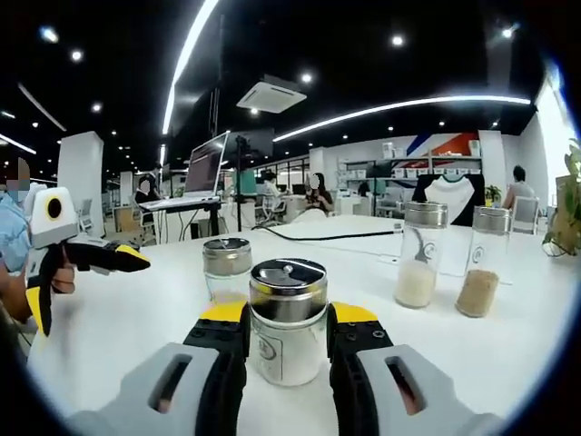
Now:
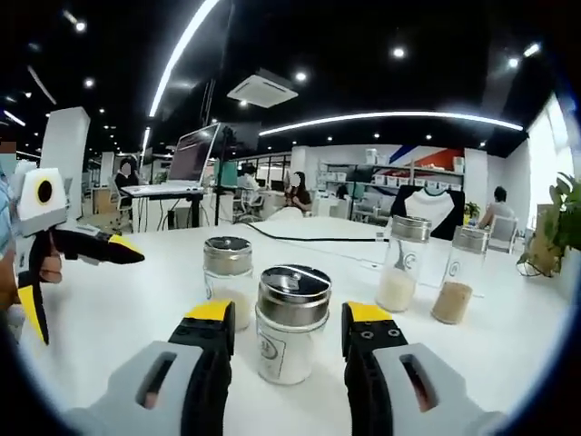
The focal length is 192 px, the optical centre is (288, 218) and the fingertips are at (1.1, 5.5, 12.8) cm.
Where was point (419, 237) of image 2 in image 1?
[435, 222]
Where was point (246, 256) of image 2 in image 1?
[245, 254]
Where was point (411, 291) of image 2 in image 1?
[432, 283]
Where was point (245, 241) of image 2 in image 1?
[245, 240]
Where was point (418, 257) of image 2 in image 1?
[437, 245]
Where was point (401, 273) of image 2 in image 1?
[421, 265]
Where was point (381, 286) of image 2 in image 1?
[400, 281]
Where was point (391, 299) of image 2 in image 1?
[411, 294]
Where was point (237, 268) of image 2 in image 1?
[237, 267]
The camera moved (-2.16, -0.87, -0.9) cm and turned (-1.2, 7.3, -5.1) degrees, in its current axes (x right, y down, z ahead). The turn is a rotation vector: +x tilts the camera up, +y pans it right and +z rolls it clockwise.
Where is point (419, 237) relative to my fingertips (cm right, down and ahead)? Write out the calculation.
In image 1: (435, 222)
Lens distortion: too large to triangulate
Depth: about 18.4 cm
Right of the camera: about 15.2 cm
Down from the camera: about 2.2 cm
Offset = (right, down, depth) - fingertips = (15.2, 2.2, 18.4) - (1.1, 5.5, 12.8) = (14.1, -3.3, 5.6) cm
If I closed now, would that point be between the fingertips? no
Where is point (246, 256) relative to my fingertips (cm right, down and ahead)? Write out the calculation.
In image 1: (245, 254)
Lens distortion: small
Without the rotation = (245, 254) rotated by (1.2, -7.3, 5.1) degrees = (216, 246)
Disparity in x = 216 - 246 = -30 px
Pixels from centre = 216 - 288 = -72 px
Depth = (focal length * move right - pixels from centre * move ahead) / disparity = (192 * (-2.16) - (-72) * (-0.9)) / (-30) = (-414.72 - 64.8) / (-30) = -479.52 / (-30) = 16.0 cm
Right of the camera: about -3.6 cm
Down from the camera: about 3.3 cm
Offset = (right, down, depth) - fingertips = (-3.6, 3.3, 16.0) - (1.1, 5.5, 12.8) = (-4.7, -2.2, 3.2) cm
If I closed now, would that point be between the fingertips? no
